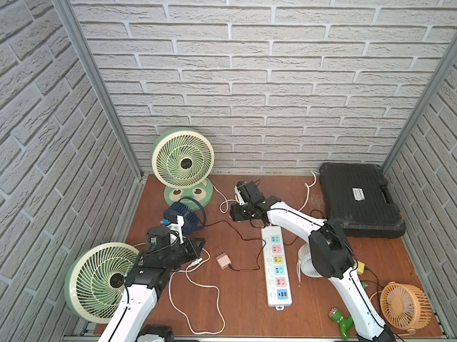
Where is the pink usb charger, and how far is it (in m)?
(223, 259), 0.926 m
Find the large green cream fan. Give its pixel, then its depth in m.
(95, 280), 0.722 m
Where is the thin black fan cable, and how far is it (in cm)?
(216, 223), 102.0 cm
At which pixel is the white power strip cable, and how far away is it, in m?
(310, 186), 1.189 m
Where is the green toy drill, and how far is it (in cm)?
(332, 312), 80.5 cm
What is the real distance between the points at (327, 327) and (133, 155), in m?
1.049
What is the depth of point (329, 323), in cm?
81.6
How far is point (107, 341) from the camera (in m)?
0.447
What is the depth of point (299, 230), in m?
0.678
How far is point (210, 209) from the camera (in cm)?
109.5
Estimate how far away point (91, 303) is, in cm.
72.3
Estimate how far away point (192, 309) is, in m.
0.842
